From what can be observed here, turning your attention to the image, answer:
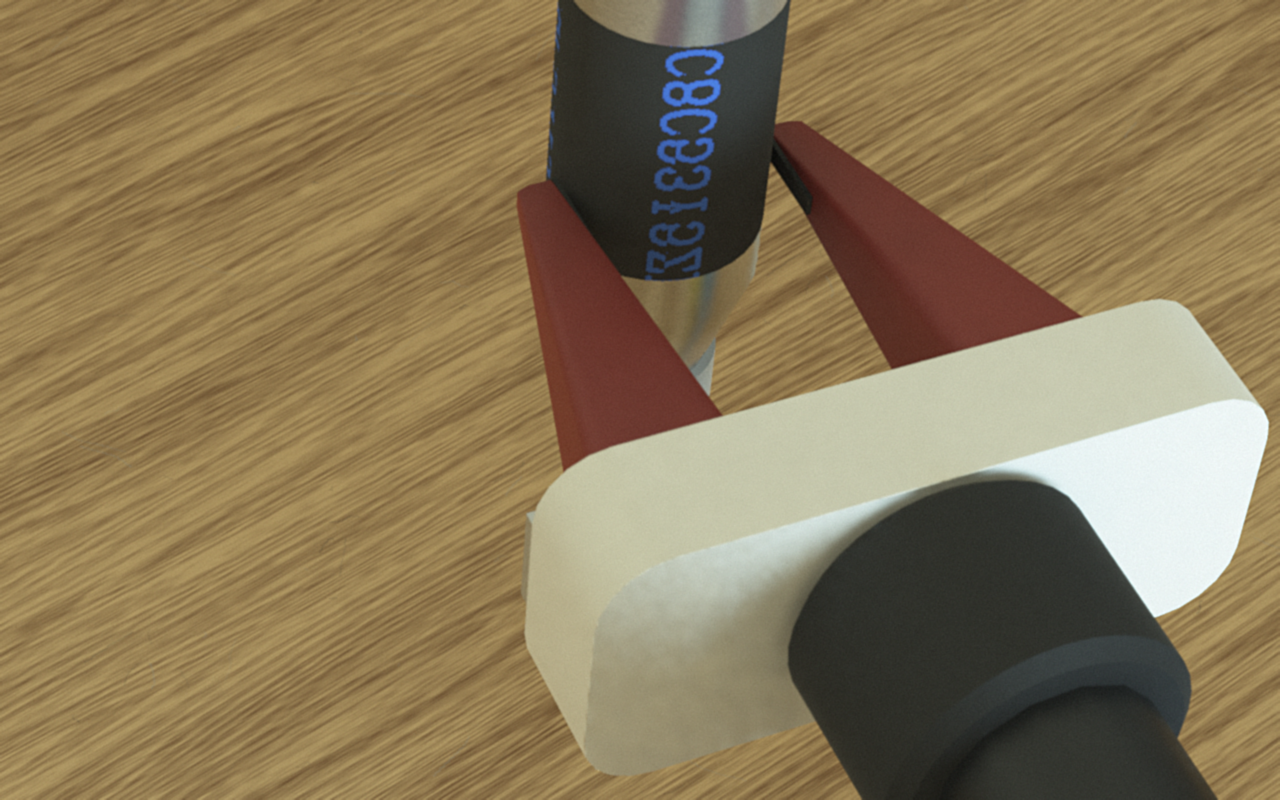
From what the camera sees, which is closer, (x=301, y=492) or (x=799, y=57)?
(x=301, y=492)

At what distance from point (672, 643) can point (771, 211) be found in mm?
581

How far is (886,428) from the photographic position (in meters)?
0.614

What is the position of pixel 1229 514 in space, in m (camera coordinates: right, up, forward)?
(0.105, -0.020, 0.649)

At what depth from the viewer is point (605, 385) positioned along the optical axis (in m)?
0.638

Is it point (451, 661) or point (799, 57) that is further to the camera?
point (799, 57)

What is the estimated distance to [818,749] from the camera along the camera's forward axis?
3.373 feet

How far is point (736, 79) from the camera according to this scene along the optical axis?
2.164ft

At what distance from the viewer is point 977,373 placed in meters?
0.624

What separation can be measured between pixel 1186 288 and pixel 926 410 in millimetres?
552

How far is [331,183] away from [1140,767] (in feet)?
2.126

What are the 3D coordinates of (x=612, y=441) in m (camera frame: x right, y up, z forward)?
(-0.005, -0.007, 0.625)

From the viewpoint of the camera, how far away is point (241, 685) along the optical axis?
1043mm

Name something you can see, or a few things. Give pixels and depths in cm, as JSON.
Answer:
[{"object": "bottle", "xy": [670, 148], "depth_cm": 66.7}]

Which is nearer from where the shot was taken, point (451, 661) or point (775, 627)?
point (775, 627)

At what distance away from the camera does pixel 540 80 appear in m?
1.221

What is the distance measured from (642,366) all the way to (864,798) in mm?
90

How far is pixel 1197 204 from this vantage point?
1.180 metres
